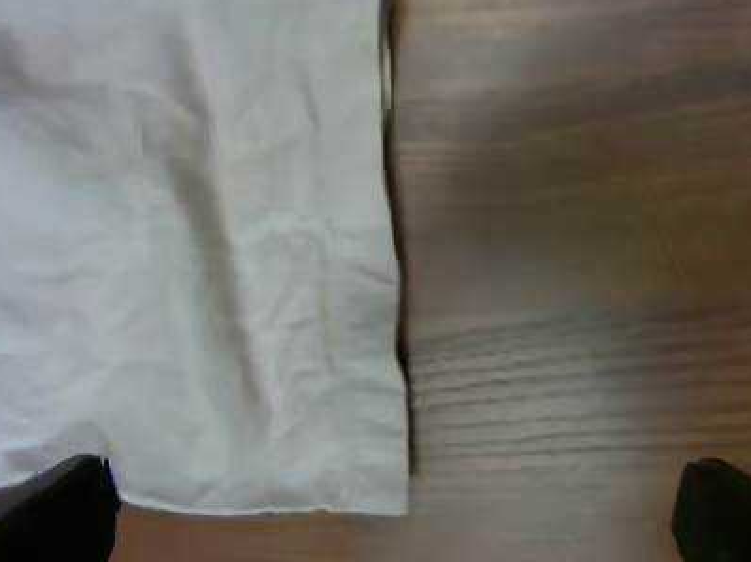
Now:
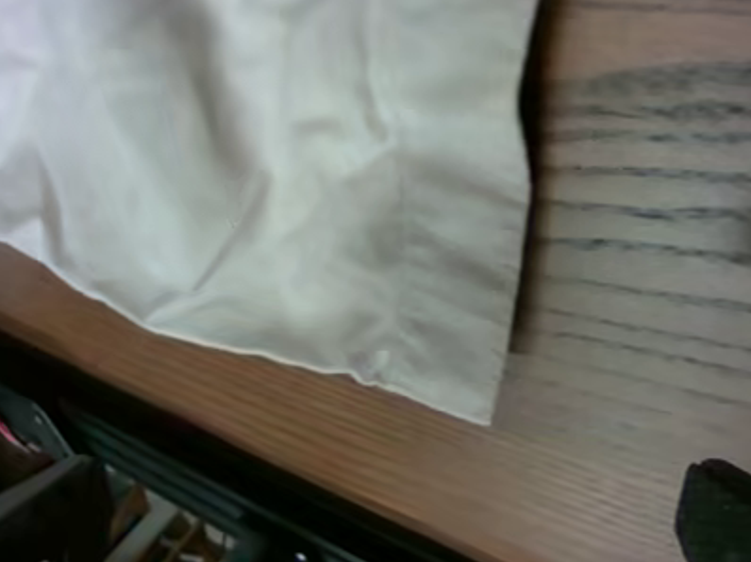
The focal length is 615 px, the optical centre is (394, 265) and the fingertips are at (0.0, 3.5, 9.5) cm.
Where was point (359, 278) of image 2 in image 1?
[326, 448]
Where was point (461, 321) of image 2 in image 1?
[383, 458]
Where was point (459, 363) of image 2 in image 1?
[385, 482]
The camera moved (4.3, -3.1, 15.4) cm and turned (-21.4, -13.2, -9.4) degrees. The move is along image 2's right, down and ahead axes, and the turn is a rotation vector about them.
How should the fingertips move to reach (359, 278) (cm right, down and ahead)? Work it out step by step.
In image 1: (326, 448)
Lens distortion: small
Without the rotation = (326, 448) rotated by (21.4, 13.2, 9.4) degrees = (460, 212)
Parallax in x = 460 - 359 = 101 px
Pixels from centre = 460 - 394 = 66 px
Depth = (focal length * move right - pixels from centre * move ahead) / parallax = (615 * 4.3 - 66 * 15.4) / 101 = (2644.5 - 1016.4) / 101 = 1628.1 / 101 = 16.1 cm
Right of the camera = (x - centre x) * depth / focal length = (359 - 394) * 16.1 / 615 = -0.9 cm
Down from the camera = (y - centre y) * depth / focal length = (278 - 265) * 16.1 / 615 = 0.3 cm
From the fingertips = (right, down, depth) - fingertips = (-0.9, 0.3, 16.1) - (0.0, 3.5, 9.5) = (-0.9, -3.2, 6.6) cm
Between the fingers? no
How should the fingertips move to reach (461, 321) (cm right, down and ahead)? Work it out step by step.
In image 1: (383, 458)
Lens distortion: small
Without the rotation = (383, 458) rotated by (21.4, 13.2, 9.4) degrees = (513, 231)
Parallax in y = 231 - 321 = -90 px
Pixels from centre = 231 - 265 = -34 px
Depth = (focal length * move down - pixels from centre * move ahead) / parallax = (615 * (-3.1) - (-34) * 15.4) / (-90) = (-1906.5 - (-523.6)) / (-90) = -1382.9 / (-90) = 15.4 cm
Right of the camera = (x - centre x) * depth / focal length = (461 - 394) * 15.4 / 615 = 1.7 cm
Down from the camera = (y - centre y) * depth / focal length = (321 - 265) * 15.4 / 615 = 1.4 cm
From the fingertips = (right, down, depth) - fingertips = (1.7, 1.4, 15.4) - (0.0, 3.5, 9.5) = (1.7, -2.1, 5.9) cm
Between the fingers? no
